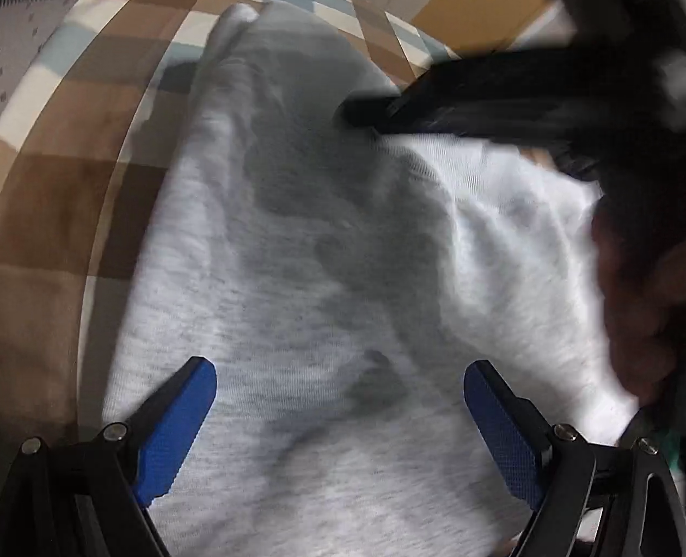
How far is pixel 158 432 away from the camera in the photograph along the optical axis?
70 mm

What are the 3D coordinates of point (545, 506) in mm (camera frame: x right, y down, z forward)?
(43, 48, 49)

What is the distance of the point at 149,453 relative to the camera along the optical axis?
0.064 metres

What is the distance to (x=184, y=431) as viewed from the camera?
0.084 metres

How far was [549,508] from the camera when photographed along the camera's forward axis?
0.156ft

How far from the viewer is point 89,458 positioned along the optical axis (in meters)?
0.055

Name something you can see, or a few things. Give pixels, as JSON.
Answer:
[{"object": "worktop", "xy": [39, 207]}, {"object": "grey sweatshirt", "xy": [317, 283]}]

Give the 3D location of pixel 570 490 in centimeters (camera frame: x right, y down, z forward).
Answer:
(5.1, 4.8, 5.1)

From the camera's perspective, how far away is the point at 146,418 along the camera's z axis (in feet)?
0.242

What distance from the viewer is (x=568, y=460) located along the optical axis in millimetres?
60

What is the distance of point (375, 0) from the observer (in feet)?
3.176
